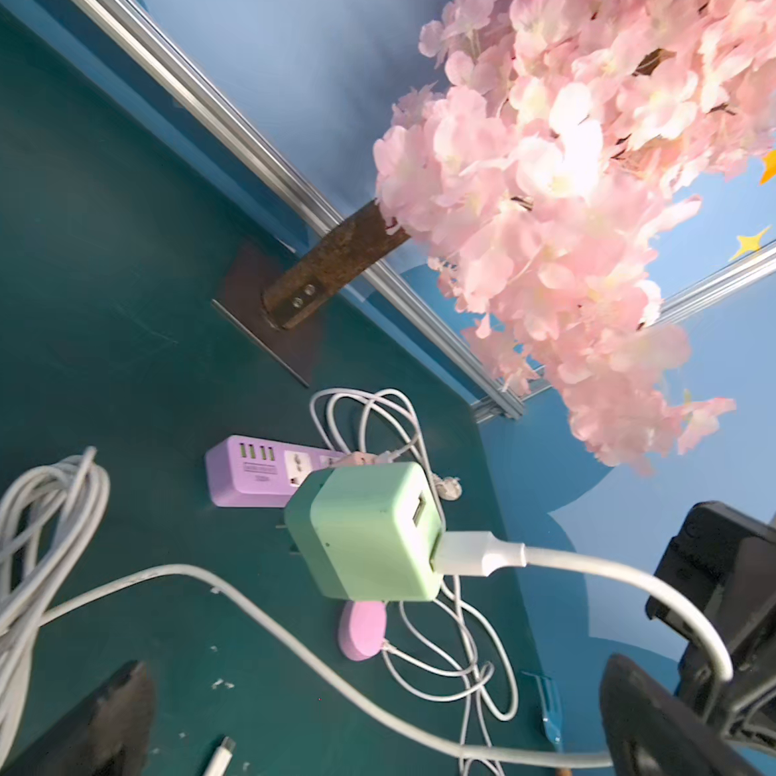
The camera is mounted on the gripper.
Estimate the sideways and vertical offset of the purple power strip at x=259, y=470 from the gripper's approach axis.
Left 9.7 cm, then down 11.9 cm.

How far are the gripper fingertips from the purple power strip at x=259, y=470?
29.1 cm.

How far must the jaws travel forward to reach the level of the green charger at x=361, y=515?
4.2 cm.

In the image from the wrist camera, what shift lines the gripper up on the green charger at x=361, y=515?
Left 0.5 cm, then up 0.4 cm.

